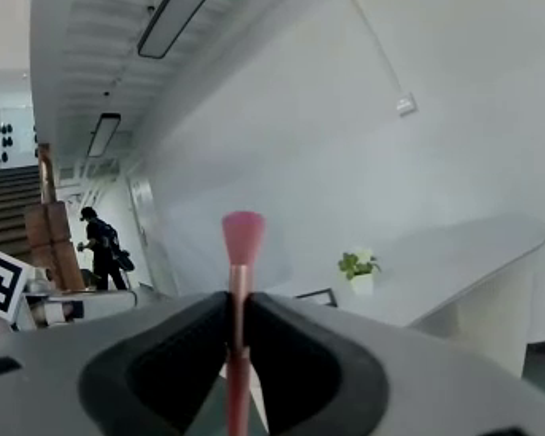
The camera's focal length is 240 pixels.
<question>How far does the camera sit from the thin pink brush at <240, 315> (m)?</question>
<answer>0.113 meters.</answer>
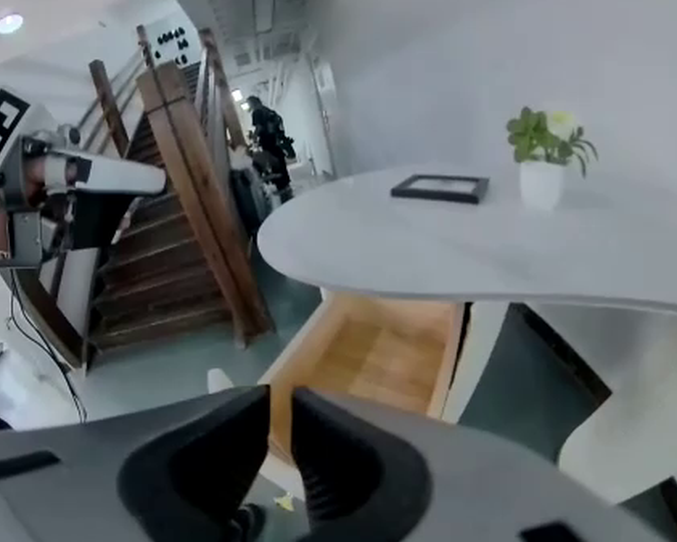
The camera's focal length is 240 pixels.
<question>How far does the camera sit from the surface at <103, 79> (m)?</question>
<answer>1.407 meters.</answer>
